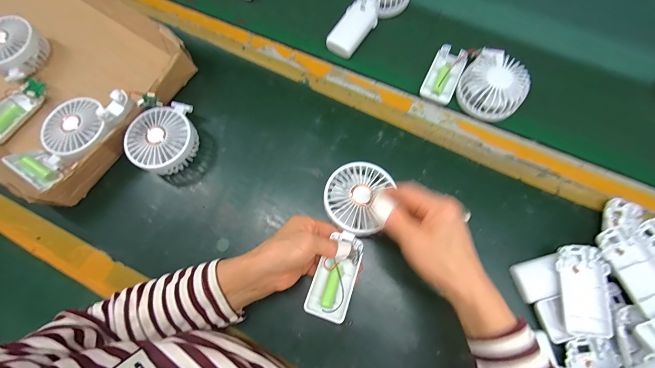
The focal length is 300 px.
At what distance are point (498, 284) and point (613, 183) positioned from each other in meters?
0.202

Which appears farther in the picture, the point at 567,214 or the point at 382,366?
the point at 567,214

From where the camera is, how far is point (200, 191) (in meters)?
0.422

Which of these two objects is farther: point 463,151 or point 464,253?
point 463,151

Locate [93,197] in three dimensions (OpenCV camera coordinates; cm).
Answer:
(-33.3, 1.9, 42.9)

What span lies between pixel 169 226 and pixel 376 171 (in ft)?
0.929

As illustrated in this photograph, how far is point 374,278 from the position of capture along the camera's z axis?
0.373m

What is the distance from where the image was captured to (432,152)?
1.354 feet

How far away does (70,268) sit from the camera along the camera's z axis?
0.398 m

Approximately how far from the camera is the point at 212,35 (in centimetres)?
48.6

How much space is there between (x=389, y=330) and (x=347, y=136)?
255 mm

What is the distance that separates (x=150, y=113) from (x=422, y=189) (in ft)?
1.212

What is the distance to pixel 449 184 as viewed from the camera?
0.401 m

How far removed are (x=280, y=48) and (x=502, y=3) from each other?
0.417m

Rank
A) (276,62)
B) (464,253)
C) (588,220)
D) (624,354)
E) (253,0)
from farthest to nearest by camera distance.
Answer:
(253,0) > (276,62) > (588,220) > (624,354) > (464,253)

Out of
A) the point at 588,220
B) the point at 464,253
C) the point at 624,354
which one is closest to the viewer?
the point at 464,253

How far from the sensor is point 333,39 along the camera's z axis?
46.5 cm

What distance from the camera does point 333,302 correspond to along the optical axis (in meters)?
0.326

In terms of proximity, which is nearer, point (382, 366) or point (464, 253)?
point (464, 253)

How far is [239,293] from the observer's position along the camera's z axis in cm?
31.3

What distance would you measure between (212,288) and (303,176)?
17.9 centimetres

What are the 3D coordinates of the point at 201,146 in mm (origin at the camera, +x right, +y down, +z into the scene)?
(-182, -54, 436)

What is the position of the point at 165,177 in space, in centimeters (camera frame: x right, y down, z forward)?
(-22.7, -0.8, 42.2)
